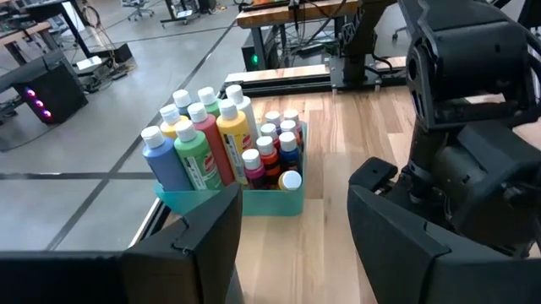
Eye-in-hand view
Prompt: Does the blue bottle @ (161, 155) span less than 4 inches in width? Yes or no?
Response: Yes

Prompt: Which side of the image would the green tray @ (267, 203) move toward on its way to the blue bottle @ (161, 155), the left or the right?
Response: Left

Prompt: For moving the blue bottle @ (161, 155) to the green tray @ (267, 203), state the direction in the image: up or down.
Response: Down

